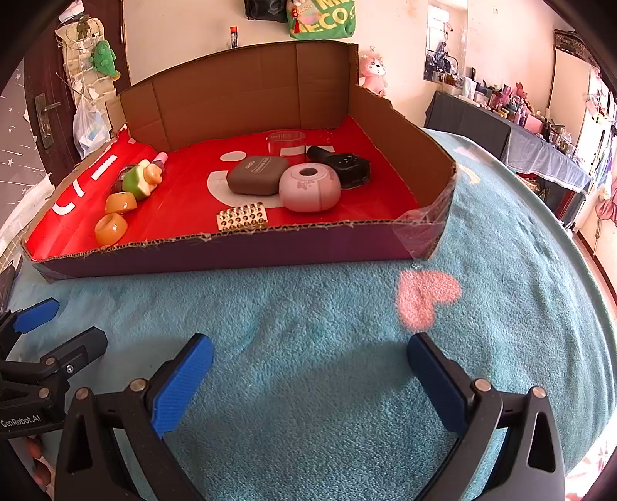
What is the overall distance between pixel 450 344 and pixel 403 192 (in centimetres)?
10.6

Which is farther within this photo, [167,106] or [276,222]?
[167,106]

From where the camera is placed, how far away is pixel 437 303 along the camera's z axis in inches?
4.84

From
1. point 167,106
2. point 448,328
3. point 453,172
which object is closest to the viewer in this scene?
point 453,172

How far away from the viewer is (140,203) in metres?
0.196

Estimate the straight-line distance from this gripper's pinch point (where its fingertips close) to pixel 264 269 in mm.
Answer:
48

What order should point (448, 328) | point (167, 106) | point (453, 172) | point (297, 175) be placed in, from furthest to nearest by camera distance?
1. point (167, 106)
2. point (297, 175)
3. point (448, 328)
4. point (453, 172)

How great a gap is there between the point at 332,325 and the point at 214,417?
75 millimetres

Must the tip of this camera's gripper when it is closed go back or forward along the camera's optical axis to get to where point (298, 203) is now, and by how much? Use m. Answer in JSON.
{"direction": "forward", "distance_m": 0.029}

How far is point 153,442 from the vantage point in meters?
0.039

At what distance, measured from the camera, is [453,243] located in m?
0.153

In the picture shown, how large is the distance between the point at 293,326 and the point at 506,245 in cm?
19.0

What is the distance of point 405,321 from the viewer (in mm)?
117

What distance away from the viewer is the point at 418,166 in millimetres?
126

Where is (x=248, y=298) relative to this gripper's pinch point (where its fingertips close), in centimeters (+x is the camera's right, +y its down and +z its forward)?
(-3.6, -1.9, 0.1)

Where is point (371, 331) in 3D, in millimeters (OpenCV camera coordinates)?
(32, 32, 115)

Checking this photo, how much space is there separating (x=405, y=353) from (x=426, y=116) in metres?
1.597

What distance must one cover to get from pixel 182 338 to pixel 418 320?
12.9cm

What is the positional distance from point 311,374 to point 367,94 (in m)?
0.248

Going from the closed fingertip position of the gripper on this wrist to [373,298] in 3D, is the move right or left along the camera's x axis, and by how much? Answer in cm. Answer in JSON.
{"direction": "right", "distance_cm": 3.5}

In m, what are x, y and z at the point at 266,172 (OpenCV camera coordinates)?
(-0.035, -0.079, 0.181)

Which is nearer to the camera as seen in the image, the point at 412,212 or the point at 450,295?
the point at 412,212

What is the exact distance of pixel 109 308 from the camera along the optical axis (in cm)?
12.2

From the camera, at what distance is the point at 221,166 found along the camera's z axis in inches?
9.18

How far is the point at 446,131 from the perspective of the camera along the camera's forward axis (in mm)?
1007

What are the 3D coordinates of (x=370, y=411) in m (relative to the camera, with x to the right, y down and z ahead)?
(0.027, 0.064, 0.089)

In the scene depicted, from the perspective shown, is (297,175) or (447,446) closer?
(447,446)
